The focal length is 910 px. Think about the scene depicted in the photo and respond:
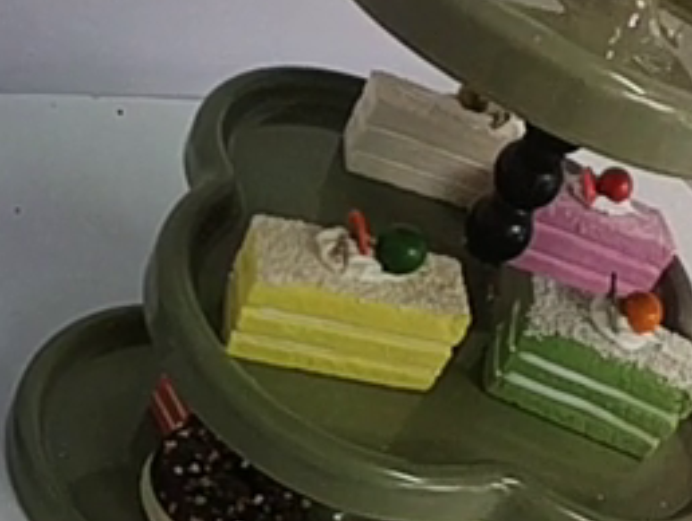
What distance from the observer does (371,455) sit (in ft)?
0.767

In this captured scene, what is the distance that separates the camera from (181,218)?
27.9 centimetres

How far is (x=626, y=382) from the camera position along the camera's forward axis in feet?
0.906

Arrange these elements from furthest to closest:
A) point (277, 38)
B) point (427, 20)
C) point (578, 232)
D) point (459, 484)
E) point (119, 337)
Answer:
point (277, 38), point (119, 337), point (578, 232), point (459, 484), point (427, 20)

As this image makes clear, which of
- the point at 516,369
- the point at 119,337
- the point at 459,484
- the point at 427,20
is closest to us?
the point at 427,20

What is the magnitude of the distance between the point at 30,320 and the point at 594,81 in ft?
1.028

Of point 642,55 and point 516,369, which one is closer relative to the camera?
point 642,55

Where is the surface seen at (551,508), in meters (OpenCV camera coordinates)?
(0.058, 0.068, 0.245)

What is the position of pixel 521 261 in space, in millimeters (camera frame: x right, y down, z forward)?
(64, 0, 329)

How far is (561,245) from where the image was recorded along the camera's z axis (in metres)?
0.344

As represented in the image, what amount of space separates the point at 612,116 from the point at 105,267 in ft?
1.103

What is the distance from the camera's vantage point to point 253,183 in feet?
1.056

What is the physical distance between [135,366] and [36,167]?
0.540ft

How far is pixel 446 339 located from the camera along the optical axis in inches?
10.32

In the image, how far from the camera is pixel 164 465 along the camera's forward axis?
1.120 ft

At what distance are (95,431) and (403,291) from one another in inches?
6.98

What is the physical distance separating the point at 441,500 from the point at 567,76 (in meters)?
0.118

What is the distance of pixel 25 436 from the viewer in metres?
0.341

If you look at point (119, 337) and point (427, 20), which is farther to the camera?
point (119, 337)

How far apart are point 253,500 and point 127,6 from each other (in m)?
0.370

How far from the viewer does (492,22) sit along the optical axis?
7.09 inches

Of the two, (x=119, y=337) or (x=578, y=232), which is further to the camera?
(x=119, y=337)

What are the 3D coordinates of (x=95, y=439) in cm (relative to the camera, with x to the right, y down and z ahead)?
(-10.4, 7.5, 36.7)
